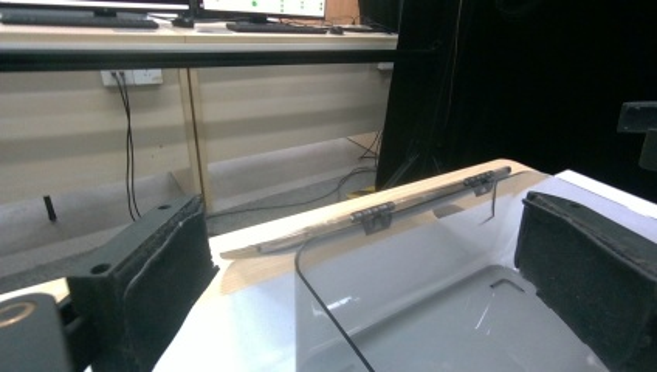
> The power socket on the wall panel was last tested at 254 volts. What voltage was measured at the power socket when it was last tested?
254 volts
> Quick one: depth of the spot at (460,154)? Reply in plain English.
The distance from the camera to the spot at (460,154) is 1.4 m.
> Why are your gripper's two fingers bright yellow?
They aren't yellow; they're black.
> what's the gap in depth from the spot at (609,89) to the spot at (33,210)
Reply in plain English.
The extra depth of the spot at (33,210) over the spot at (609,89) is 0.4 m.
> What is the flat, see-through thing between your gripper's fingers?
It's a clear lid or panel attached by hinges.
> Which has the lower depth value, the hinges at (377,217) or the spot at (510,16)? Reply in plain English.
Between the spot at (510,16) and the hinges at (377,217), the nearer to the camera turns out to be the hinges at (377,217).
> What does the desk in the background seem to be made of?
It looks like it's made of light-coloured wood or wood-effect board.
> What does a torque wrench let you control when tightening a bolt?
How much turning force is applied
